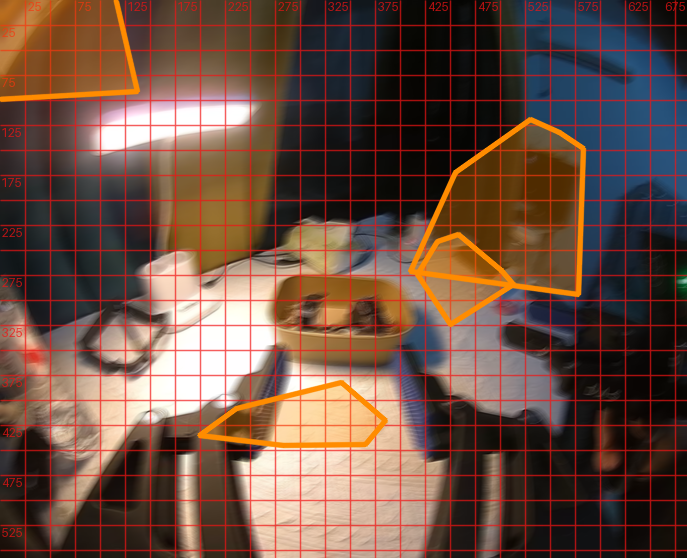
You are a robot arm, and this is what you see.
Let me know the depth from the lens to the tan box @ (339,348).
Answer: about 275 mm
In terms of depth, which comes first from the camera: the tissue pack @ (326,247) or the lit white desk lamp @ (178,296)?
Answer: the lit white desk lamp
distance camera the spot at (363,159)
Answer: about 736 mm
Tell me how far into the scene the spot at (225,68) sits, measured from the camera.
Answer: about 259 mm
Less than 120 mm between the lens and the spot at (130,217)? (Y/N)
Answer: N
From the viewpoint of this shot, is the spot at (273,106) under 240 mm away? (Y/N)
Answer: N
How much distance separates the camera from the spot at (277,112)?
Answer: about 359 mm
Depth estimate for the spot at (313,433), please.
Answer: about 217 mm
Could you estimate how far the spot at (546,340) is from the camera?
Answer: about 136 mm
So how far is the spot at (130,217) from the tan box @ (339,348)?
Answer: about 366 mm
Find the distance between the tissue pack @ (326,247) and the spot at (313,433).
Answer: about 301 mm
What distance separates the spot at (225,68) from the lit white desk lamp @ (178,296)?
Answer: about 344 mm
